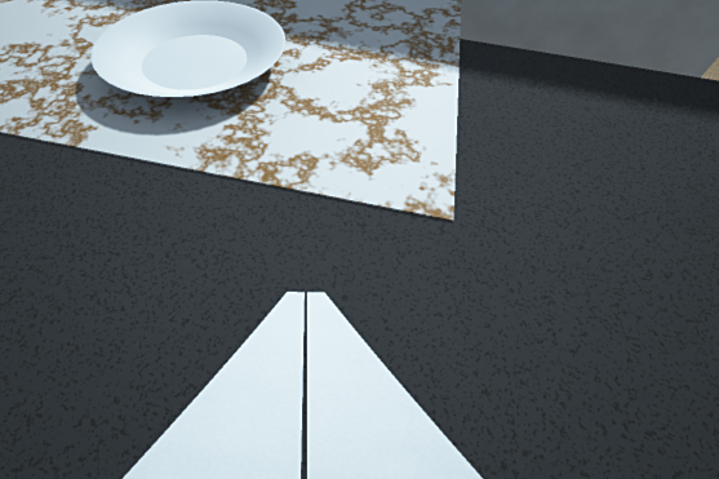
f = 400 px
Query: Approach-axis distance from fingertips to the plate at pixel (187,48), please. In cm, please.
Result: about 30.3 cm
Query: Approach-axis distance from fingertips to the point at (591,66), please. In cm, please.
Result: about 29.6 cm
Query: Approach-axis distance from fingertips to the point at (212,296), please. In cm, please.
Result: about 9.1 cm
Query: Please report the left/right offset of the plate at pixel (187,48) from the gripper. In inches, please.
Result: left 4.9 in
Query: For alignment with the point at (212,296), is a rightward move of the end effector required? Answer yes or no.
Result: no
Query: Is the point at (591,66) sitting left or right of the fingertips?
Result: right
